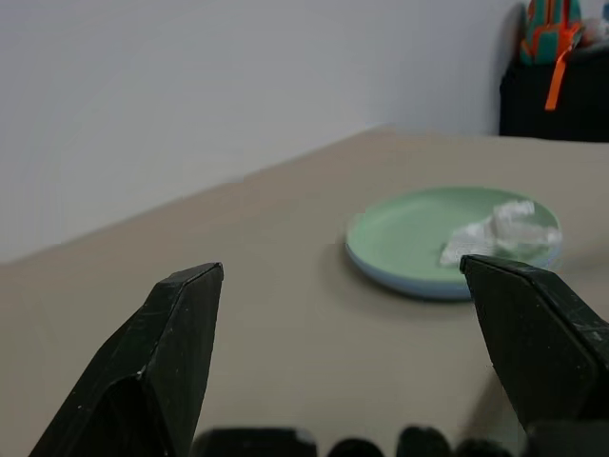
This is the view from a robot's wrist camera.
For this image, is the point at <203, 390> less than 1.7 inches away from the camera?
No
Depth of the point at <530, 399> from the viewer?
72 millimetres
